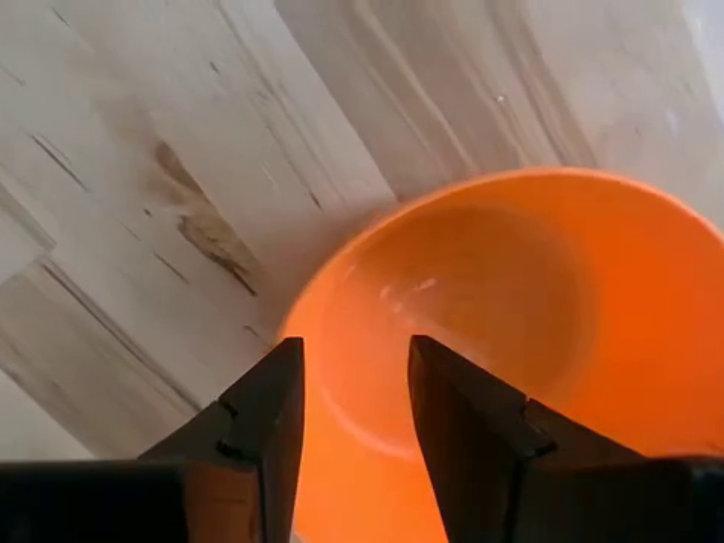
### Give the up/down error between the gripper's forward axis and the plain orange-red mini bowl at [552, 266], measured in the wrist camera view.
up by 0.2 inches

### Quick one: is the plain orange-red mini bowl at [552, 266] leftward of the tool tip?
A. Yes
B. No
B.

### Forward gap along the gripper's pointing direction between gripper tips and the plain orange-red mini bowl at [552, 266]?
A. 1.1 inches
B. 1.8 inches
B.

